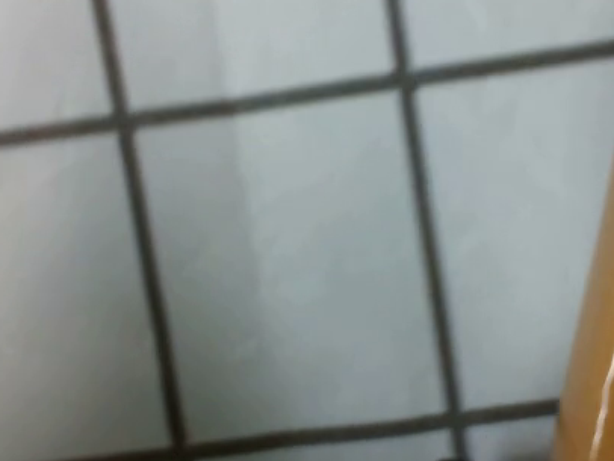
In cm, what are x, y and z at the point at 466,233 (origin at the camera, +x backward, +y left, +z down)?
(-13.4, -2.3, 0.0)

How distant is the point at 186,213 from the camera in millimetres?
140

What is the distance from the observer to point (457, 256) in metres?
0.13

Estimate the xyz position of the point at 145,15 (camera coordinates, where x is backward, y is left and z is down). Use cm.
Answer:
(-14.0, 2.3, -3.1)

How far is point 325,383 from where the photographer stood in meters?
0.14

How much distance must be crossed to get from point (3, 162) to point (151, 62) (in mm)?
27

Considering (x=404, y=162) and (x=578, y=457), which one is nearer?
(x=578, y=457)

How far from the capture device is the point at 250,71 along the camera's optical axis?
0.14m

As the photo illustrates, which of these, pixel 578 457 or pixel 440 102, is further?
pixel 440 102

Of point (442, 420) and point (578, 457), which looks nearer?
point (578, 457)

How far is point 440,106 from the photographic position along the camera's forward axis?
134mm

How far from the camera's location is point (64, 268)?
14.3cm

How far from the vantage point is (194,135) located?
0.14 m

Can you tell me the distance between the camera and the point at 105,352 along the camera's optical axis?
5.59 inches

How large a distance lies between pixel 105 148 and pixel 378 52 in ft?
0.14

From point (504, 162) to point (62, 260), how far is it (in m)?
0.07

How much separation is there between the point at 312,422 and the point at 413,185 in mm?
39

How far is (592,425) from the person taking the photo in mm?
100

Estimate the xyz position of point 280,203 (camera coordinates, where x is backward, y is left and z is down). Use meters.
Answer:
(-0.138, 0.004, -0.004)
